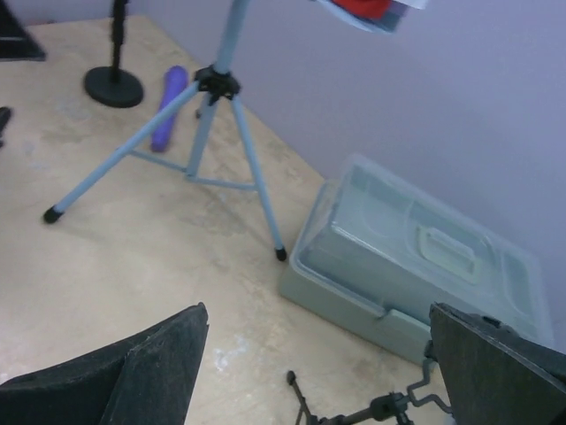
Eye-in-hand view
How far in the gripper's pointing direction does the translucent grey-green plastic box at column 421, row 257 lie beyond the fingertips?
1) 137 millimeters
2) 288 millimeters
2) 288 millimeters
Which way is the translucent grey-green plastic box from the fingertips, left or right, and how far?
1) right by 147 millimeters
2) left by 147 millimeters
1) right by 147 millimeters
